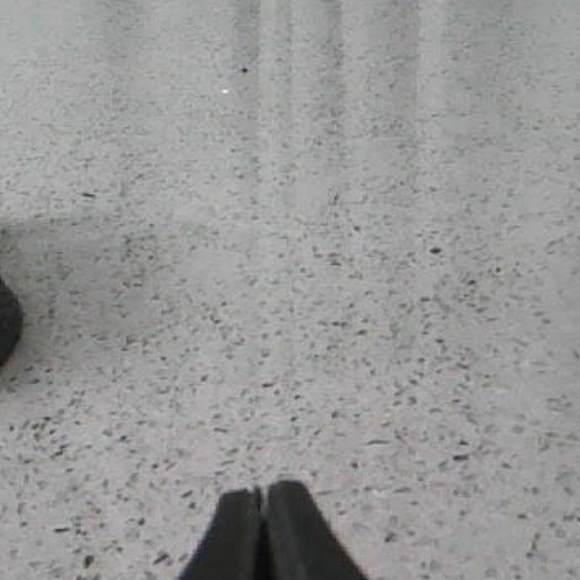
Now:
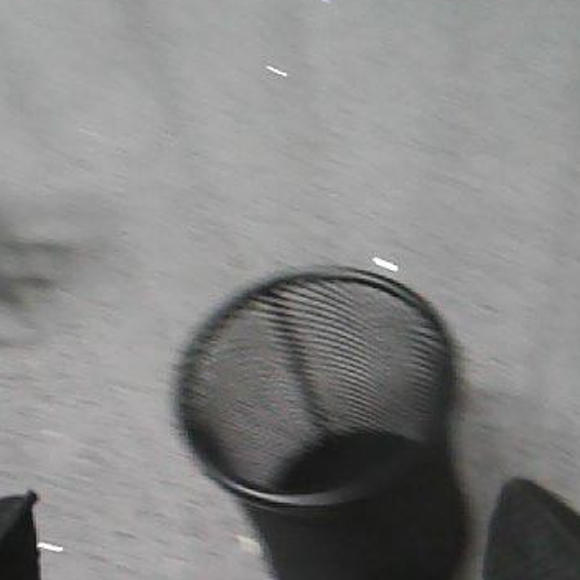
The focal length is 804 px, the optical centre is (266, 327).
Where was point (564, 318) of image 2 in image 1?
[162, 155]
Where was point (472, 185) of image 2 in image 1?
[77, 81]
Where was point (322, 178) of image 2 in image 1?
out of view
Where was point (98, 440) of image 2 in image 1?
out of view
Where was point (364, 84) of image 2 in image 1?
out of view
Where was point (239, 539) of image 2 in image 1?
out of view
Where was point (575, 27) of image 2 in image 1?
out of view
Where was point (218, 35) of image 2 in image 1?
out of view
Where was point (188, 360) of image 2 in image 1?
out of view
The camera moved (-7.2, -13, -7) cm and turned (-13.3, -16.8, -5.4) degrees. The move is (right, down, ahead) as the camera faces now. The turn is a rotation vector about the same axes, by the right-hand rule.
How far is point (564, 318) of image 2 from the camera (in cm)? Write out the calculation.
In image 1: (162, 155)
Lens distortion: small
Without the rotation = (162, 155) rotated by (13.3, 16.8, 5.4) degrees = (429, -56)
Shift in y = -56 - 318 = -374 px
Pixels from centre = -56 - 327 = -383 px
Depth = (focal length * move down - pixels from centre * move ahead) / shift = (804 * (-13) - (-383) * (-7)) / (-374) = (-10452 - 2681) / (-374) = -13133 / (-374) = 35.1 cm
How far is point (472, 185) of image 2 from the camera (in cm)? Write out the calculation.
In image 1: (77, 81)
Lens distortion: small
Without the rotation = (77, 81) rotated by (13.3, 16.8, 5.4) degrees = (345, -143)
Shift in y = -143 - 185 = -328 px
Pixels from centre = -143 - 327 = -470 px
Depth = (focal length * move down - pixels from centre * move ahead) / shift = (804 * (-13) - (-470) * (-7)) / (-328) = (-10452 - 3290) / (-328) = -13742 / (-328) = 41.9 cm
